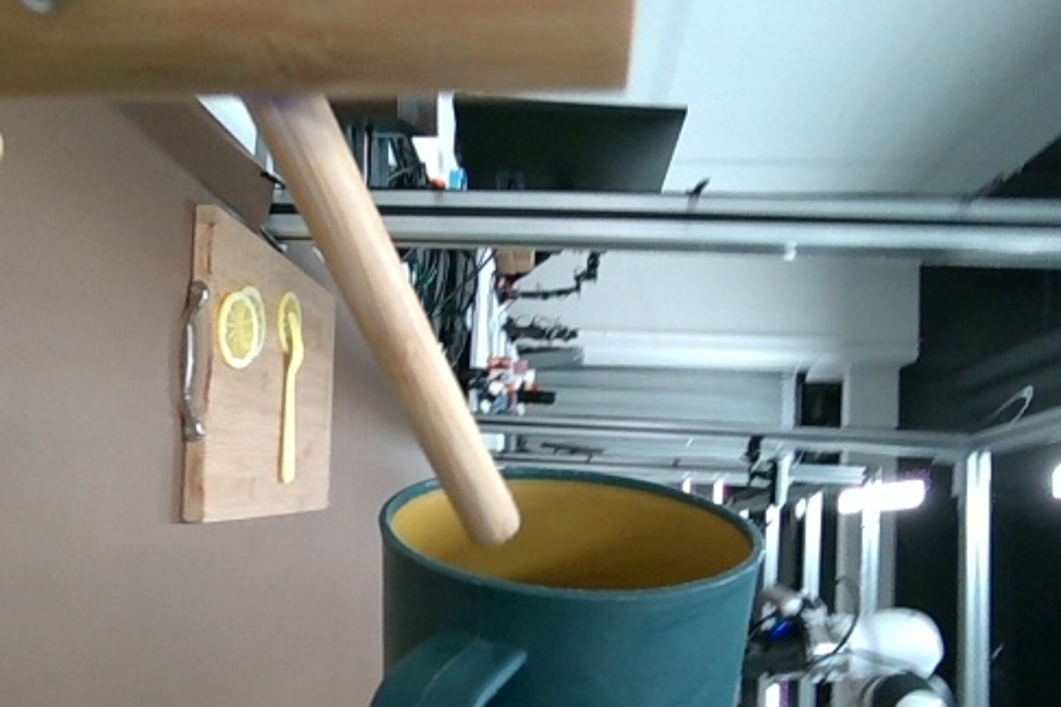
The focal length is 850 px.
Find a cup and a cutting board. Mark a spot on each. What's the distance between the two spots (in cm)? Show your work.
Cup: pixel (575, 649), depth ≈ 14.6 cm
Cutting board: pixel (234, 481), depth ≈ 68.5 cm
Gap across the image ≈ 20.9 cm
Depth gap = 68.5 − 14.6 = 53.9 cm
Distance = √(gap across the image² + depth gap²) = √(20.9² + 53.9²) = 57.8 cm
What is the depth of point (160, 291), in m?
0.581
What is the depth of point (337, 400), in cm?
102.7
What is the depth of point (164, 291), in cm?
58.8
